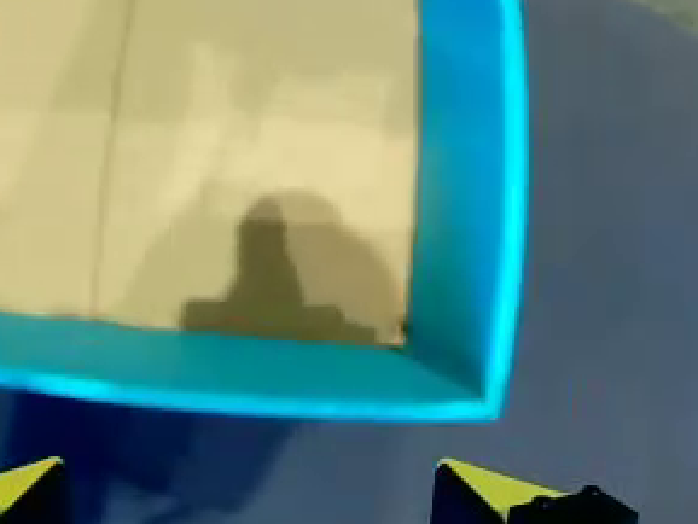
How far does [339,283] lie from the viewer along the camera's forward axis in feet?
1.12

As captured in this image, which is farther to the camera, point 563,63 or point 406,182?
point 563,63

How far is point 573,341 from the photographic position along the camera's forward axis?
38.2 cm

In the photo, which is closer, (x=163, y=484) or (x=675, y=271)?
(x=163, y=484)

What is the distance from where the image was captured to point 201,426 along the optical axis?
329 mm

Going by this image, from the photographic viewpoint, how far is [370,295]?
345 mm

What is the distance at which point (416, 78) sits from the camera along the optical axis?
0.35 meters

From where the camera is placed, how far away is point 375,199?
34.6 cm

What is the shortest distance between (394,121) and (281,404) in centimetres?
22.2

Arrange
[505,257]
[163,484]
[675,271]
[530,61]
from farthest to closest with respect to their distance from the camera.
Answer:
[675,271]
[530,61]
[163,484]
[505,257]

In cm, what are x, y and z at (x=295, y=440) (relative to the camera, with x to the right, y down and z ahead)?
(-3.5, 12.5, 34.2)

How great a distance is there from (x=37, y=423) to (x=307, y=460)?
200 millimetres

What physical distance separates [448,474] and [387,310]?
24.3 cm

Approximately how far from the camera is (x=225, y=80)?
1.067 feet

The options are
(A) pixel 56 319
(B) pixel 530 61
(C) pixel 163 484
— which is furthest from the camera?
(B) pixel 530 61

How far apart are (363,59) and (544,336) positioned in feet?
0.81

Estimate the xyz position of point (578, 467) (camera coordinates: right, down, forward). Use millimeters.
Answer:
(207, 173, 388)

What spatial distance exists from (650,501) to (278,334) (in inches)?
16.31

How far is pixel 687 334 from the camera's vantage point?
41.0 centimetres

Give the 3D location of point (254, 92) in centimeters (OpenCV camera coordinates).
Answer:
(-6.1, -11.5, 32.9)

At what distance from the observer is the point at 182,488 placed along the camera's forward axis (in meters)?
0.33

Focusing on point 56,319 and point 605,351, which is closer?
point 56,319

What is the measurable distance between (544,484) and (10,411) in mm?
429
